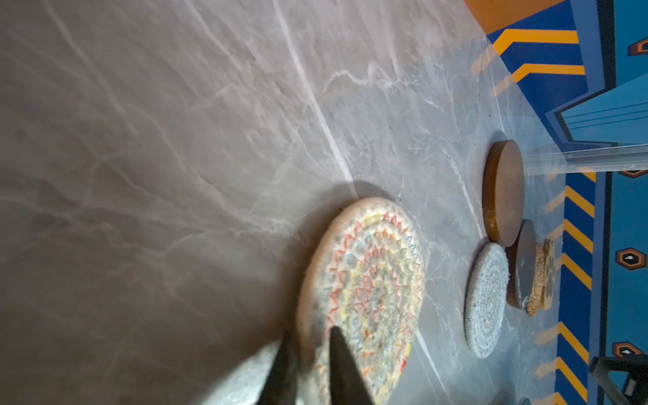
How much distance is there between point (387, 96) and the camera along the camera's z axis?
14.5 cm

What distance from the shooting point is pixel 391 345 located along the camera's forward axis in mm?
131

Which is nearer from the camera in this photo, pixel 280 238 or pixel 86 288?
pixel 86 288

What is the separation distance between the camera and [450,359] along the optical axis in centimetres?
21.2

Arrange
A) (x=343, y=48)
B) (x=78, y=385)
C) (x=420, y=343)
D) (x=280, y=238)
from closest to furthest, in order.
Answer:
1. (x=78, y=385)
2. (x=280, y=238)
3. (x=343, y=48)
4. (x=420, y=343)

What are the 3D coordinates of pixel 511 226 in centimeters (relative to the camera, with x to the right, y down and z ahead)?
(20.8, 2.5, 28.2)

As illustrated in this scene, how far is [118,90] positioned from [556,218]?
0.747m

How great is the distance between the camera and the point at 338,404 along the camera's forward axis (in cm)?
7.0

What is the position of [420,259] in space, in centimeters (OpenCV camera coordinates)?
(5.8, 3.3, 15.3)

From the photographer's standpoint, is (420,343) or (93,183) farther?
(420,343)

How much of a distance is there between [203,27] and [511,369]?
47.3 centimetres

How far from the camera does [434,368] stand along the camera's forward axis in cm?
19.3

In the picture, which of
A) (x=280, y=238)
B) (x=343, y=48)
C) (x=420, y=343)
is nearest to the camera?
(x=280, y=238)

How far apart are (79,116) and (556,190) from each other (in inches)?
29.04

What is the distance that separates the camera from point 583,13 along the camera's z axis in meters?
0.254

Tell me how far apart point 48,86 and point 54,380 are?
68mm

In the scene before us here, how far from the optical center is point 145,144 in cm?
6.9

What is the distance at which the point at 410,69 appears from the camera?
16.0cm

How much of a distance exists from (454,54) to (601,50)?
24.7cm

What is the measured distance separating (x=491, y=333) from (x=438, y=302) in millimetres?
122

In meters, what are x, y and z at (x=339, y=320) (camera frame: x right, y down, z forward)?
(0.006, 0.046, 0.103)

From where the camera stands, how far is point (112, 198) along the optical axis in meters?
0.064
